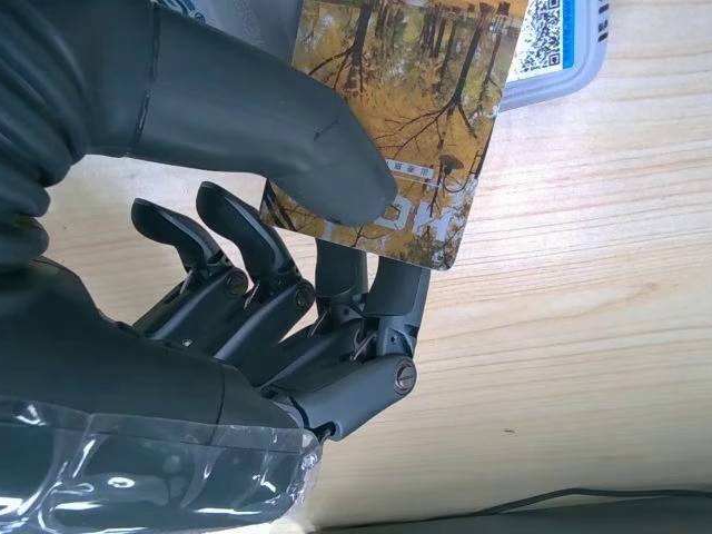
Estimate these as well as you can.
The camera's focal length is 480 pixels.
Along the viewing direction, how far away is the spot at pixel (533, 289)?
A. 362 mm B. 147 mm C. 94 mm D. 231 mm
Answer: D.
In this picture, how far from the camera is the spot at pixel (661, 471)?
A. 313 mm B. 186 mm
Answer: A.
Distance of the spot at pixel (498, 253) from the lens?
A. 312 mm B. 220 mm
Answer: B.
